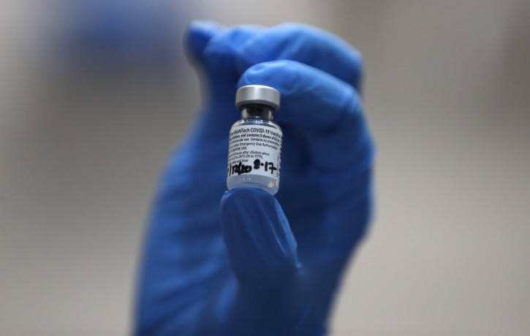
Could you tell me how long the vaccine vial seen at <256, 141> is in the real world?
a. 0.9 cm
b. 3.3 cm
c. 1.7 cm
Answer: b.
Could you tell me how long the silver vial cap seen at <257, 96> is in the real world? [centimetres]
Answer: 1.5 cm
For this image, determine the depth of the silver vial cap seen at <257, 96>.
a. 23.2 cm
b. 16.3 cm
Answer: a.
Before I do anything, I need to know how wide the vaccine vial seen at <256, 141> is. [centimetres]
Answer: 1.7 cm
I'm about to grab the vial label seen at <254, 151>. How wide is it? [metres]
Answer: 0.017 m
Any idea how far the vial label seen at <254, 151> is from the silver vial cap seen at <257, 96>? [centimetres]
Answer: 2.0 cm
